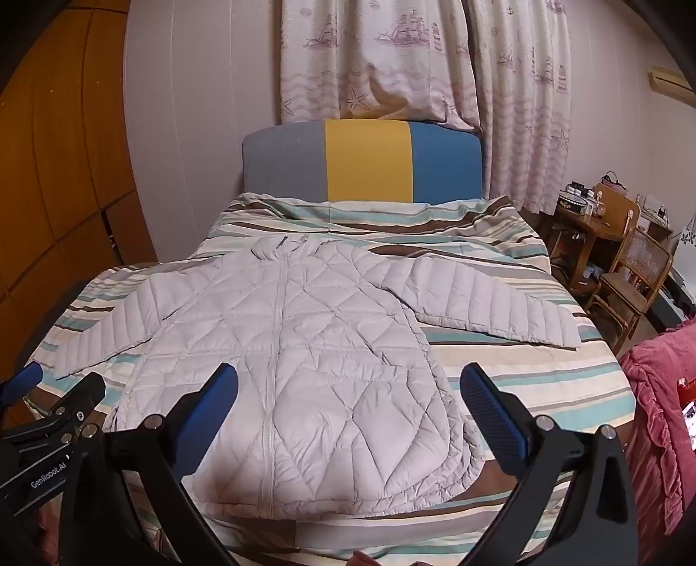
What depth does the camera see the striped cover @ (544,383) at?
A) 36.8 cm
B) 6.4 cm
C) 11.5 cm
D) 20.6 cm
A
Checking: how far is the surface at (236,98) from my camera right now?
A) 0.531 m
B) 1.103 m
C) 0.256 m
B
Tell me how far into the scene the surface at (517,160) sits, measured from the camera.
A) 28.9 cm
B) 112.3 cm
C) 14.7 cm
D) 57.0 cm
B
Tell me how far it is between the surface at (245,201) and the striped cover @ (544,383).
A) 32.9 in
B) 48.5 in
B
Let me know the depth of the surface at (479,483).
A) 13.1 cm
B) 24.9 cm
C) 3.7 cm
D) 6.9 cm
B
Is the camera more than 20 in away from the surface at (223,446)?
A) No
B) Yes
A
